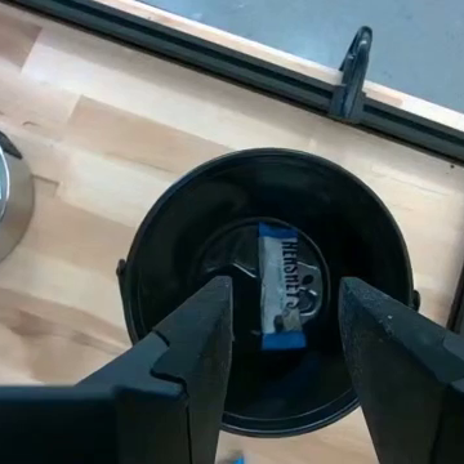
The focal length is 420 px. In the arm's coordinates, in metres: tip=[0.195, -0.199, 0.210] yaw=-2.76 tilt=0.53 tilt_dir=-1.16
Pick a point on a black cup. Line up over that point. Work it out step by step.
Black cup: at (272, 290)
Spot straight below the gripper: (277, 302)
Offset right in the image: about -0.003 m
Offset up in the image: about 0.009 m
Image right, in the arm's axes = (cos(yaw), sin(yaw)) = (cos(-2.76), sin(-2.76)) = (-0.928, -0.372)
Image up, in the arm's axes = (-sin(yaw), cos(yaw)) = (0.372, -0.928)
Move = offset right * image right + offset up * image up = -0.003 * (-0.928, -0.372) + 0.009 * (0.372, -0.928) = (0.006, -0.007) m
Goal = tip + move = (0.195, -0.199) + (0.006, -0.007) = (0.201, -0.206) m
Distance to move = sqrt(0.006^2 + (-0.007)^2) = 0.009 m
Lined up already (within 0.02 m)? 0.009 < 0.02, so yes
